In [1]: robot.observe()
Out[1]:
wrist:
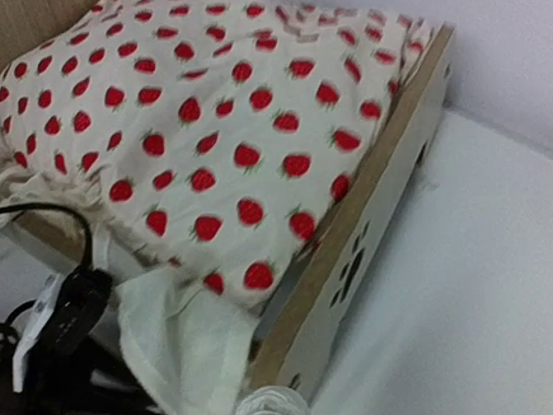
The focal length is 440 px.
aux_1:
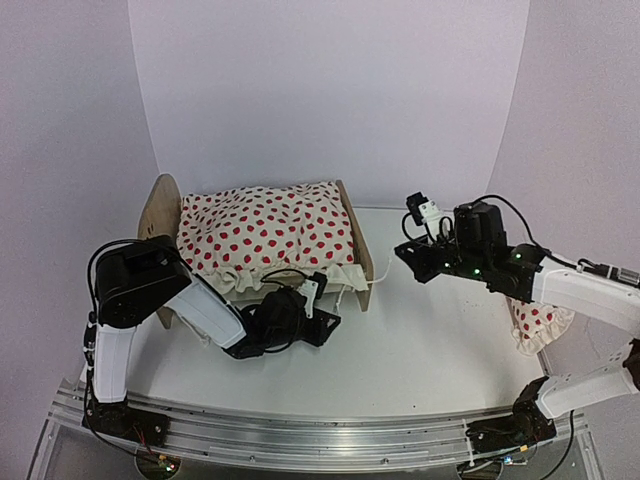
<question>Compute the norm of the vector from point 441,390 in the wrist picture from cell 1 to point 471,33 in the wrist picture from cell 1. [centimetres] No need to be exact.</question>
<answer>41 cm</answer>
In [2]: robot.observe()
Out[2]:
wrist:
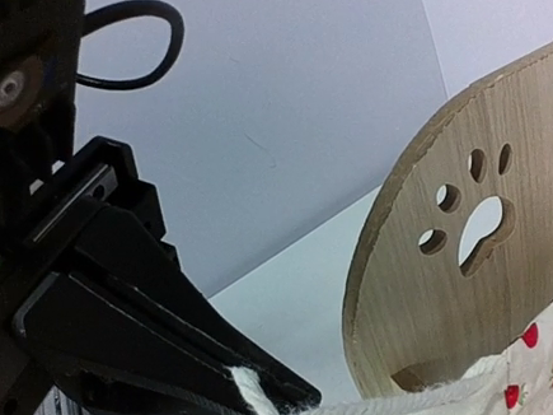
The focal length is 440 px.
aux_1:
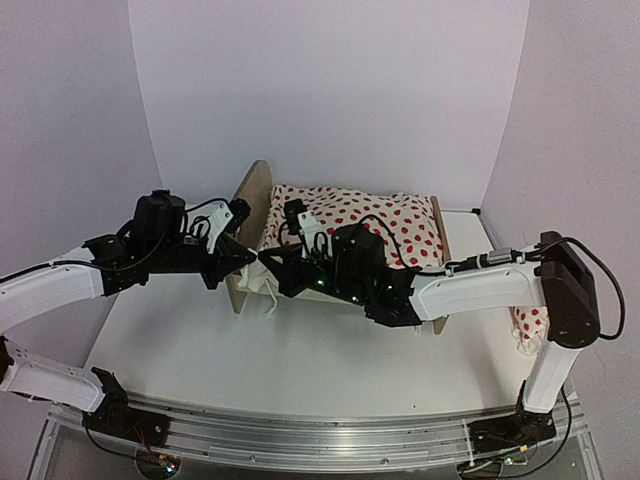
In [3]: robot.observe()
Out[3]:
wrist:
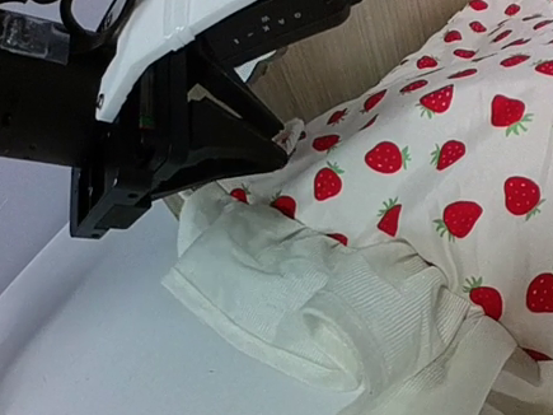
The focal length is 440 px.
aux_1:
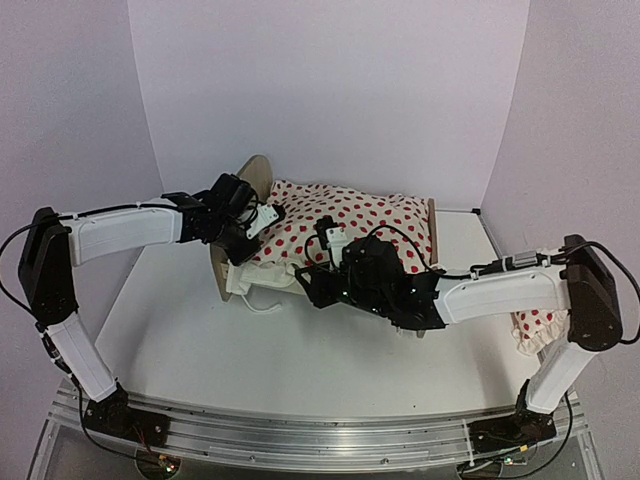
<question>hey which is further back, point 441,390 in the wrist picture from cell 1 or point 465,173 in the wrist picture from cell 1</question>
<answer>point 465,173 in the wrist picture from cell 1</answer>
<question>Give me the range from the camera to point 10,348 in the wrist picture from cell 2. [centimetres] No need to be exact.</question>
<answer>10 cm</answer>
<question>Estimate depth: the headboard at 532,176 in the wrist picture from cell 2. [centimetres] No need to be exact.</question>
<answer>23 cm</answer>
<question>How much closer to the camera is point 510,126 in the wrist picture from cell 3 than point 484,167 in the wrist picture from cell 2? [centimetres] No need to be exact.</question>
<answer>6 cm</answer>
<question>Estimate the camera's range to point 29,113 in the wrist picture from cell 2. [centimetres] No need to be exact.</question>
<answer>8 cm</answer>
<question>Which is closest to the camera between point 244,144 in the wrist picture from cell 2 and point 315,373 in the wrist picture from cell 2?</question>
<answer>point 315,373 in the wrist picture from cell 2</answer>
